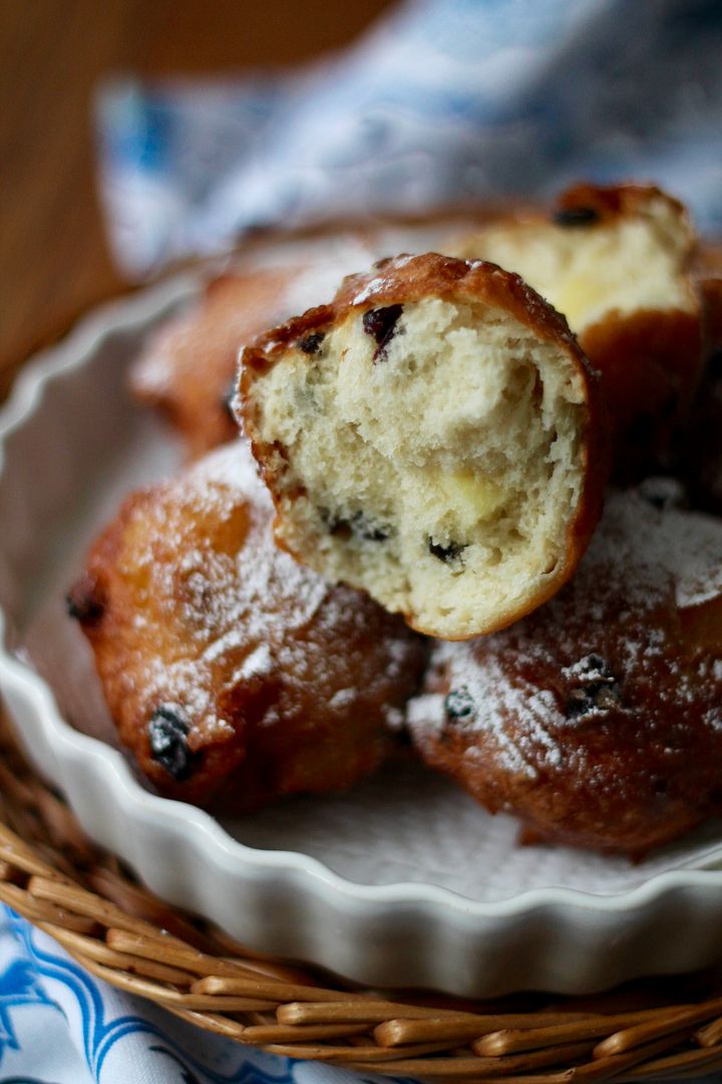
A grasp on the raisin @ x=171, y=743 requires a jaw opening of about 0.007 m.
The actual length of the raisin @ x=171, y=743 is close to 0.014 m.
For the fried dough ball @ x=430, y=443, the width is 0.059 m.
